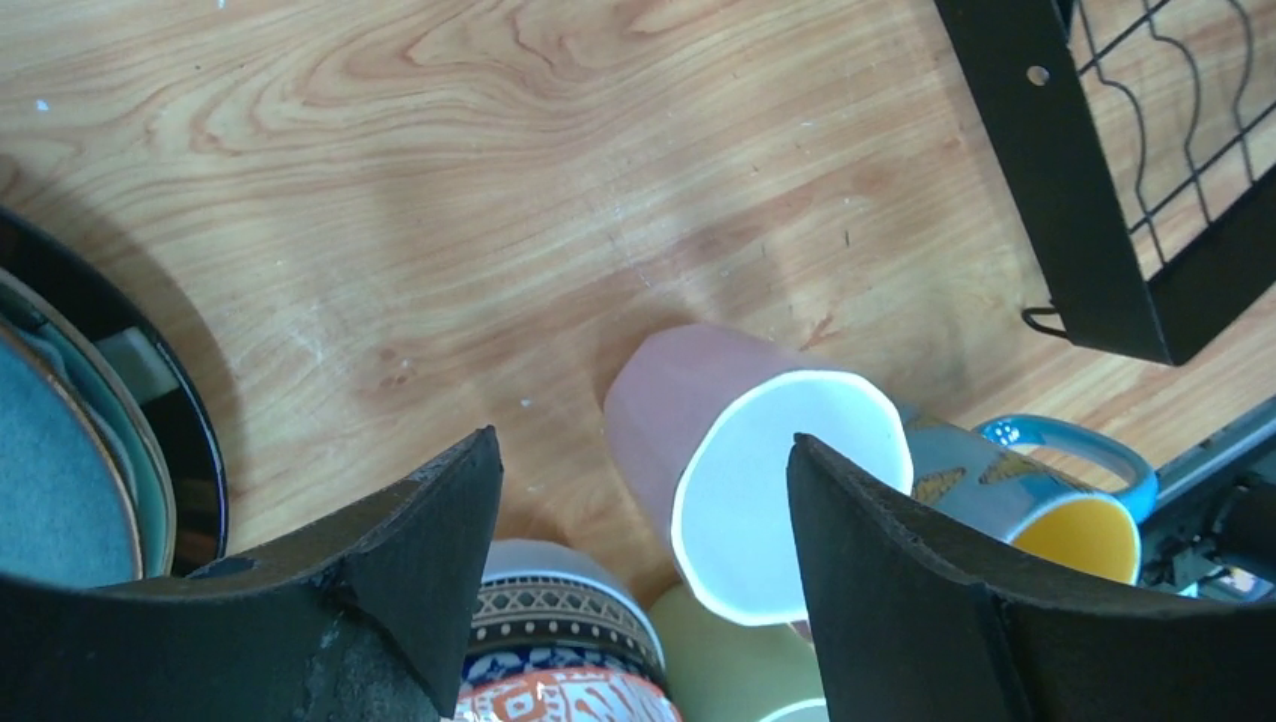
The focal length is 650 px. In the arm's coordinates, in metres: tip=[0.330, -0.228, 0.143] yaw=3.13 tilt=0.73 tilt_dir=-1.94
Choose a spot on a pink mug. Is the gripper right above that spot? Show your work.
Pink mug: pixel (715, 394)
Where the gripper would land: (548, 342)
Error right in the picture ≈ 0.032 m
Error up in the picture ≈ 0.001 m
Picture right, in the arm's axes = (cos(yaw), sin(yaw)) = (cos(3.13), sin(3.13)) = (-1.000, 0.012)
Picture up, in the arm's axes = (-sin(yaw), cos(yaw)) = (-0.012, -1.000)
Move = error right · picture right + error up · picture up = 0.032 · (-1.000, 0.012) + 0.001 · (-0.012, -1.000) = (-0.032, -0.001) m
Goal = tip + move = (0.330, -0.228) + (-0.032, -0.001) = (0.298, -0.229) m
Length of the move = √((-0.032)² + (-0.001)²) = 0.032 m
Lined up (within 0.02 m)? 0.032 ≥ 0.02, so no
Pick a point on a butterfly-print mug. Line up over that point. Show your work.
Butterfly-print mug: pixel (1011, 497)
Where the gripper would land: (548, 342)
Error right in the picture ≈ 0.154 m
Error up in the picture ≈ -0.045 m
Picture right, in the arm's axes = (cos(yaw), sin(yaw)) = (cos(3.13), sin(3.13)) = (-1.000, 0.012)
Picture up, in the arm's axes = (-sin(yaw), cos(yaw)) = (-0.012, -1.000)
Move = error right · picture right + error up · picture up = 0.154 · (-1.000, 0.012) + (-0.045) · (-0.012, -1.000) = (-0.153, 0.047) m
Goal = tip + move = (0.330, -0.228) + (-0.153, 0.047) = (0.177, -0.181) m
Length of the move = √((-0.153)² + 0.047²) = 0.160 m
Lined up before moving (within 0.02 m)? 0.160 ≥ 0.02, so no
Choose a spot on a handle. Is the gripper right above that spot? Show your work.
Handle: pixel (1011, 429)
Where the gripper would land: (548, 342)
Error right in the picture ≈ 0.233 m
Error up in the picture ≈ -0.048 m
Picture right, in the arm's axes = (cos(yaw), sin(yaw)) = (cos(3.13), sin(3.13)) = (-1.000, 0.012)
Picture up, in the arm's axes = (-sin(yaw), cos(yaw)) = (-0.012, -1.000)
Move = error right · picture right + error up · picture up = 0.233 · (-1.000, 0.012) + (-0.048) · (-0.012, -1.000) = (-0.232, 0.051) m
Goal = tip + move = (0.330, -0.228) + (-0.232, 0.051) = (0.098, -0.177) m
Length of the move = √((-0.232)² + 0.051²) = 0.238 m
Lined up (within 0.02 m)? 0.238 ≥ 0.02, so no
